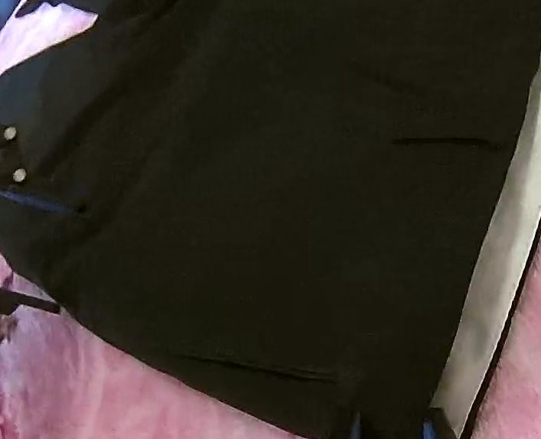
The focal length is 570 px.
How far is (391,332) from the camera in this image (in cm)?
21.3

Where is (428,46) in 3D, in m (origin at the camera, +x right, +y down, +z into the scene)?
(0.066, -0.078, 0.238)

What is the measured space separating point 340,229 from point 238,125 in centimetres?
9.8

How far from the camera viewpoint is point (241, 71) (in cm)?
31.8

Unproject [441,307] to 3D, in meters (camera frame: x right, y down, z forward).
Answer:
(0.063, 0.033, 0.202)

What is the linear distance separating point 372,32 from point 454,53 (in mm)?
49

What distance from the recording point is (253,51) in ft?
1.04

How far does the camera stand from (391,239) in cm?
22.3

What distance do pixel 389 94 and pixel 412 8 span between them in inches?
1.83

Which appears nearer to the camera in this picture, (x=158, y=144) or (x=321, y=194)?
(x=321, y=194)

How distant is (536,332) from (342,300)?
0.08 meters

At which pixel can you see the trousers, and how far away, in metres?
(314,101), 0.274 metres

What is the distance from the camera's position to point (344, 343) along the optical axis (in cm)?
22.5

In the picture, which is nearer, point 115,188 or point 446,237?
point 446,237

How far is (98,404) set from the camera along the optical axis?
342mm

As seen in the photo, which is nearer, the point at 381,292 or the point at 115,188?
the point at 381,292

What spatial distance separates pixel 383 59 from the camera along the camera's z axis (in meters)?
0.25

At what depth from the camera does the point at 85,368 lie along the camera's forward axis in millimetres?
362
